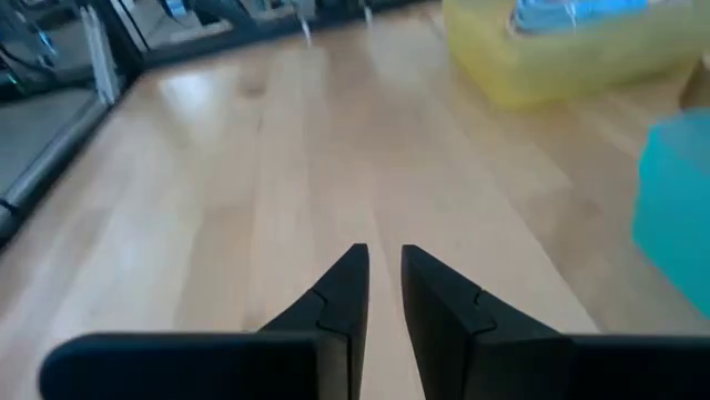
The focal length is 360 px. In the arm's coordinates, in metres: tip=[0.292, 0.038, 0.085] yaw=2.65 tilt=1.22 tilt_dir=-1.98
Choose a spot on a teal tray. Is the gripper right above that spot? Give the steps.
Teal tray: at (677, 211)
Where the gripper would land: (421, 390)
Gap right in the picture ≈ 0.132 m
Gap up in the picture ≈ 0.054 m
Picture right, in the arm's axes = (cos(yaw), sin(yaw)) = (cos(2.65), sin(2.65)) = (-0.882, 0.472)
Picture up, in the arm's axes = (-sin(yaw), cos(yaw)) = (-0.472, -0.882)
Move = gap right × picture right + gap up × picture up = 0.132 × (-0.882, 0.472) + 0.054 × (-0.472, -0.882) = (-0.142, 0.015) m
Target = tip + move = (0.292, 0.038) + (-0.142, 0.015) = (0.150, 0.053) m
Distance to move = √((-0.142)² + 0.015²) = 0.143 m
Lined up (within 0.02 m)? 0.143 ≥ 0.02, so no
